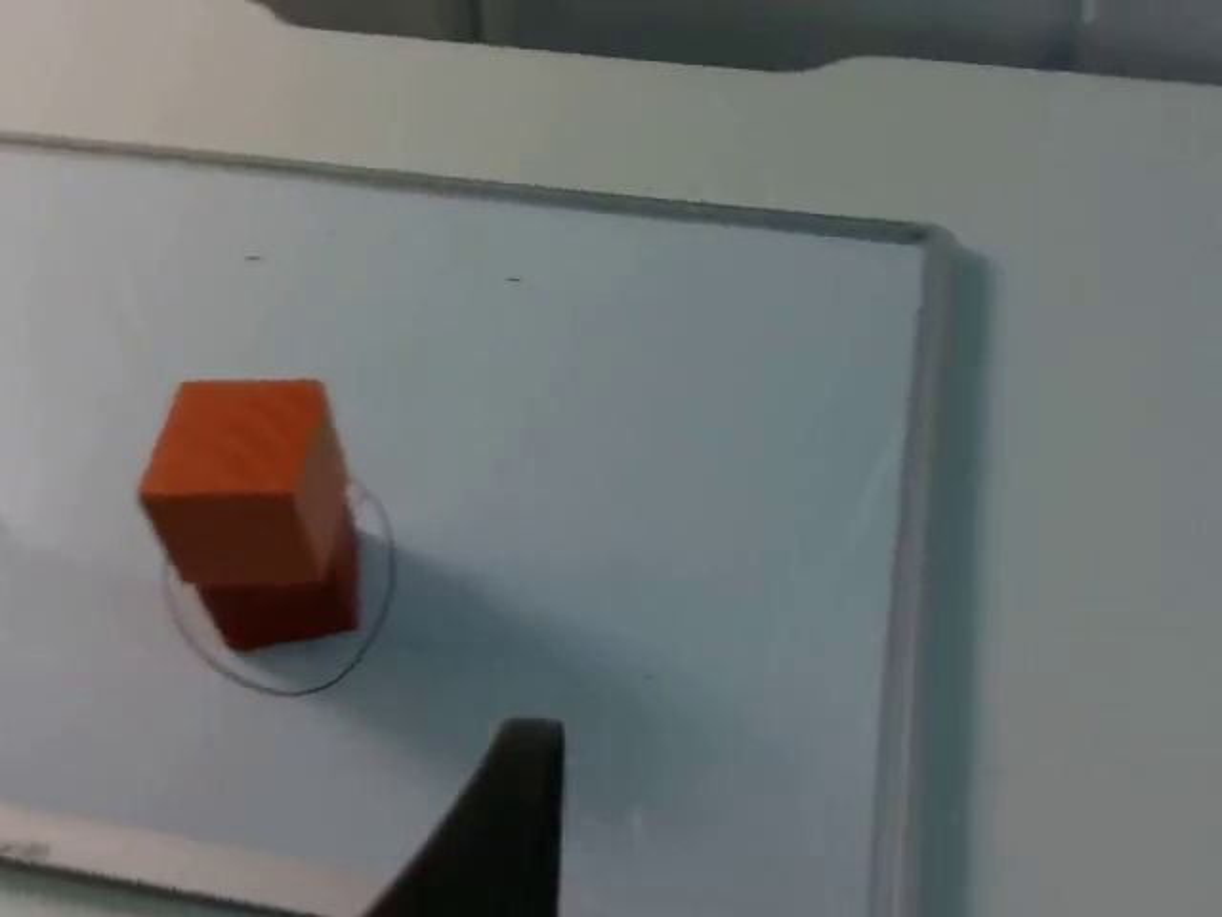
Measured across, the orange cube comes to 7cm.
